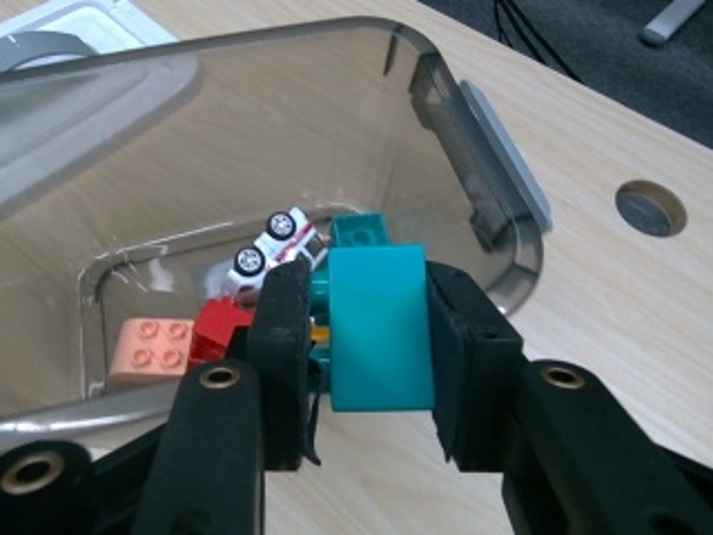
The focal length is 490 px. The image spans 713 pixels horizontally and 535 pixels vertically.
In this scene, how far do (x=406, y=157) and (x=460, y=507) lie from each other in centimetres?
18.7

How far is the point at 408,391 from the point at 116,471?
50 mm

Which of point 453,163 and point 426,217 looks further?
point 426,217

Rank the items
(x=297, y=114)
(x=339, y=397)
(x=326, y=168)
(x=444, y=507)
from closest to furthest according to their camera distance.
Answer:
(x=339, y=397) → (x=444, y=507) → (x=297, y=114) → (x=326, y=168)

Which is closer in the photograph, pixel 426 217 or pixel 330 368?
pixel 330 368

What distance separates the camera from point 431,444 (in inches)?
10.61

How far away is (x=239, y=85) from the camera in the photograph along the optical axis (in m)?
0.247

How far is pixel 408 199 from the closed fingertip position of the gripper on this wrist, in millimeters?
169

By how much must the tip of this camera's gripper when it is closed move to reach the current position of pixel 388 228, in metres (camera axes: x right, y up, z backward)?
(0.019, 0.031, -0.198)

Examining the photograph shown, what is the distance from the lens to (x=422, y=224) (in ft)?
0.870

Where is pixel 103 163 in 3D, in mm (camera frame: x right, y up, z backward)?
(-141, 58, -260)

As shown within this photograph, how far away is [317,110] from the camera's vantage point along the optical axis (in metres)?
0.275

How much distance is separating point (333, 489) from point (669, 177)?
1.086ft

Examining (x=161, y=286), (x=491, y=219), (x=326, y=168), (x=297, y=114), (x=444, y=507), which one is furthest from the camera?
(x=326, y=168)

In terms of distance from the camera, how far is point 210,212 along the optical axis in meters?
0.325

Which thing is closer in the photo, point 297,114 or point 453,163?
point 453,163

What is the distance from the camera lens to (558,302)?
0.319 metres

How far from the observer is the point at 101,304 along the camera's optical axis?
288 mm

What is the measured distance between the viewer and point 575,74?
138.2 centimetres

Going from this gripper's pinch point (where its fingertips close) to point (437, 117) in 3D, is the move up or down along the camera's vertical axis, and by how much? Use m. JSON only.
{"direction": "up", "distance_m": 0.076}

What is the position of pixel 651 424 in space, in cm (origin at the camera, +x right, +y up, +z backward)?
(16.7, -8.9, -28.6)

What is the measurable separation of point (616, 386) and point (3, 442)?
30.3 cm

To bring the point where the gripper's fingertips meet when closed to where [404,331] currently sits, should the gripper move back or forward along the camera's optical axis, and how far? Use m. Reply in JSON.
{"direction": "back", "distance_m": 0.020}

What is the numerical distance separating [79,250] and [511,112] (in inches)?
13.33

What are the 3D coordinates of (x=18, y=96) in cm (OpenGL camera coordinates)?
(-15.1, 7.6, -20.5)

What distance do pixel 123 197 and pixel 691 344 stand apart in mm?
362

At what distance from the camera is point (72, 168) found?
0.253 meters
